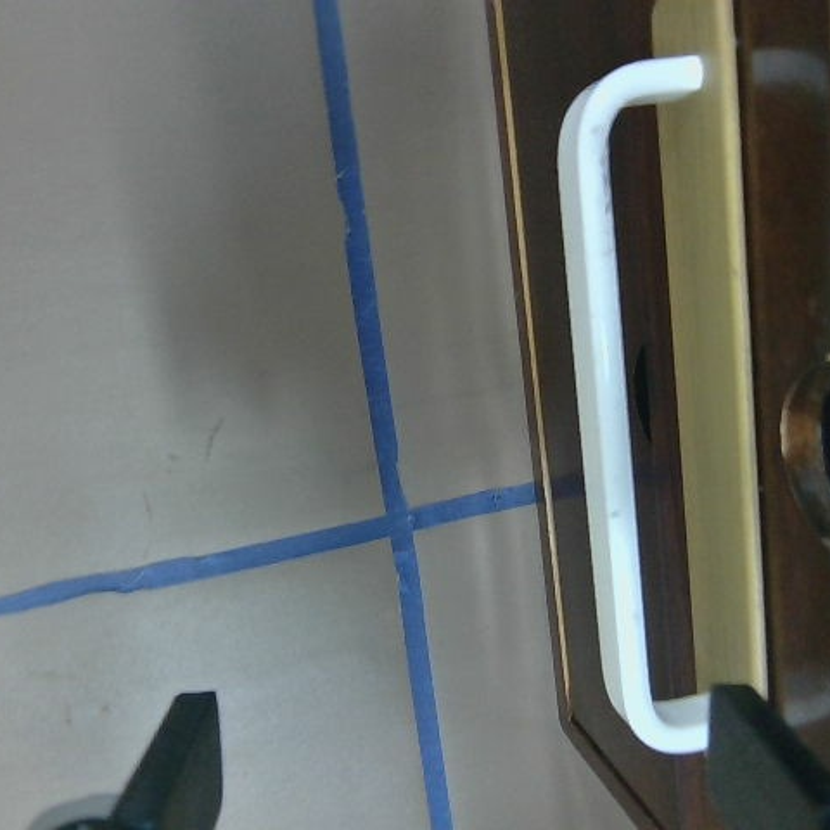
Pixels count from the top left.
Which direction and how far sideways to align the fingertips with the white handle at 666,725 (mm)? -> right 55
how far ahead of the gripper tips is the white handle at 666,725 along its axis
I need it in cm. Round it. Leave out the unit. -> 4
